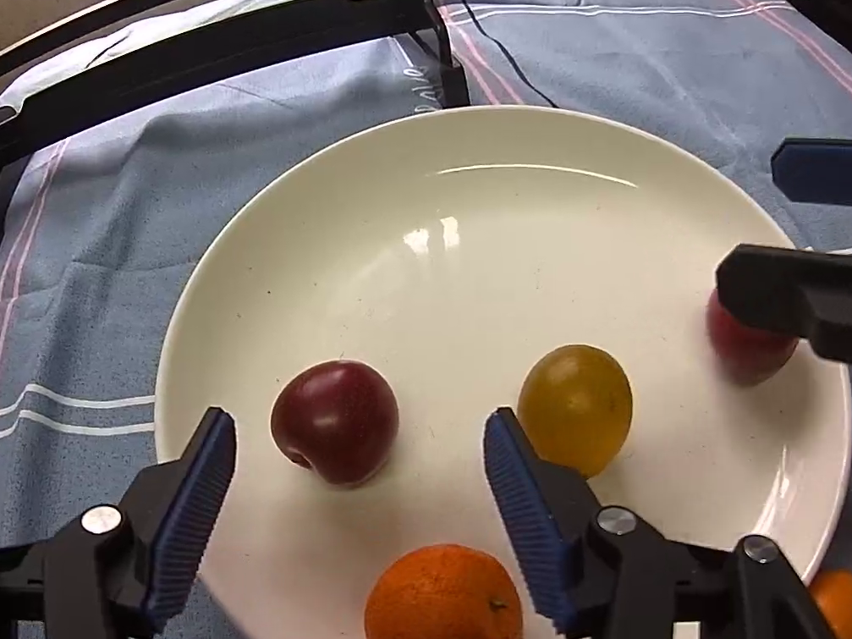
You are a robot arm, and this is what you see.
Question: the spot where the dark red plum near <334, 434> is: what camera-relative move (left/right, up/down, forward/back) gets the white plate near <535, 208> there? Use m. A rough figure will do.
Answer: left 0.09, down 0.08, back 0.08

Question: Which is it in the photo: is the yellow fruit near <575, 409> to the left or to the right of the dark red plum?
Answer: right

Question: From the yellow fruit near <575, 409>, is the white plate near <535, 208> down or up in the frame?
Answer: up

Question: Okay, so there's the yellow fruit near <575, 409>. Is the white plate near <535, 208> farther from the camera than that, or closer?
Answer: farther

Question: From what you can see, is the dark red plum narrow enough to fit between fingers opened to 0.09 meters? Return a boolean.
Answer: True

